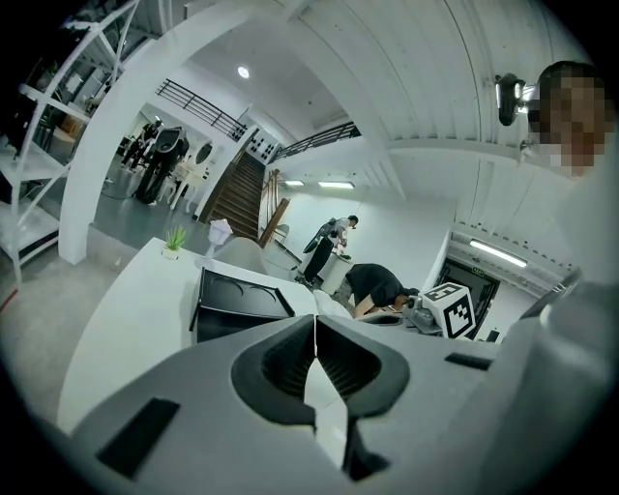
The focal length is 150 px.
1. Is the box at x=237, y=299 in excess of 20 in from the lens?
No
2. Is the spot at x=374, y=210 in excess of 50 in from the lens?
Yes
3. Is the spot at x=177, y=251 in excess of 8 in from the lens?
Yes
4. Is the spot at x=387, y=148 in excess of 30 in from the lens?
Yes
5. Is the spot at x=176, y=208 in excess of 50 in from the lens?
Yes
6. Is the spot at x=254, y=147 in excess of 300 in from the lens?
No
